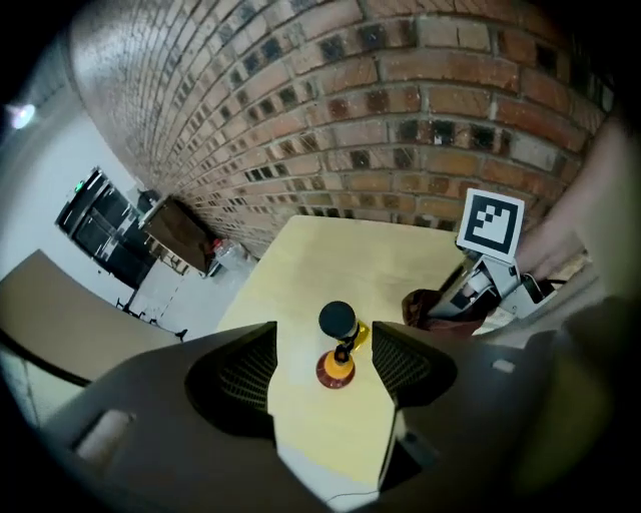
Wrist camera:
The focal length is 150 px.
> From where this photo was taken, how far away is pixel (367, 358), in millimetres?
About 255 millimetres
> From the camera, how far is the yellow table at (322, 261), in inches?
About 17 inches
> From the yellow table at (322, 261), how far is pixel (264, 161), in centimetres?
About 38 centimetres
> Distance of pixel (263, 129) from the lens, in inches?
About 13 inches
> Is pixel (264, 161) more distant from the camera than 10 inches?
Yes
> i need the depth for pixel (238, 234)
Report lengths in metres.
About 1.24 metres
